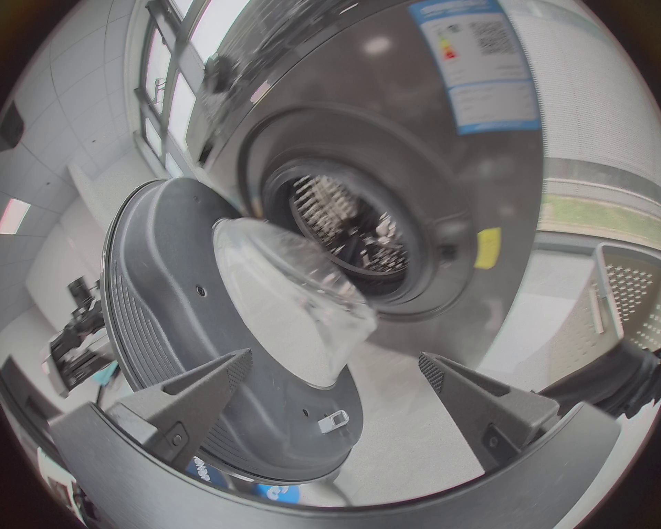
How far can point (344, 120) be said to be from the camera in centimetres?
13.8

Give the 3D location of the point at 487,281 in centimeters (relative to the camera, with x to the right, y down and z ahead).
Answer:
(19.1, 2.0, 17.6)

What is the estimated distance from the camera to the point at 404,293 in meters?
0.293

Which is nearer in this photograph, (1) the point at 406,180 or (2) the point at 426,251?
(1) the point at 406,180

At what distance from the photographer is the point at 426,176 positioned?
5.57 inches

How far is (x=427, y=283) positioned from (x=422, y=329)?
153 mm

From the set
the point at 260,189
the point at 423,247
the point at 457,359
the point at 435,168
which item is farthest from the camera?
the point at 457,359

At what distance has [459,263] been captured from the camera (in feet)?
0.614

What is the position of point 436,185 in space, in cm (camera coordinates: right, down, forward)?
(9.6, -7.3, 14.2)

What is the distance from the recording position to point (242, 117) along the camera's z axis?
18.1cm

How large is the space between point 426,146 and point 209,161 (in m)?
0.403

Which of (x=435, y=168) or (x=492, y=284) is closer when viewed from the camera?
(x=435, y=168)

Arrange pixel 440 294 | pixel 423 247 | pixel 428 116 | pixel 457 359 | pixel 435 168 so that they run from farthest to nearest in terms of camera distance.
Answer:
pixel 457 359
pixel 440 294
pixel 423 247
pixel 435 168
pixel 428 116

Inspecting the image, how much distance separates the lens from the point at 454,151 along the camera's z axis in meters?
0.110

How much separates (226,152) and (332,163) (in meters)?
0.211

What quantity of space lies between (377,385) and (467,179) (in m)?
0.595

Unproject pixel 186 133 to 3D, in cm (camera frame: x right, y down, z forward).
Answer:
(-32.7, -29.7, 27.4)

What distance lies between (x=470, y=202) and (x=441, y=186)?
3.0cm

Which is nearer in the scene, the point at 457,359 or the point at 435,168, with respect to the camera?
the point at 435,168

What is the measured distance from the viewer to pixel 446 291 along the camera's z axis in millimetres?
233

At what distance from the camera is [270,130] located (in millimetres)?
185

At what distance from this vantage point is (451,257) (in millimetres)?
189

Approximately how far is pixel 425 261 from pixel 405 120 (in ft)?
0.551
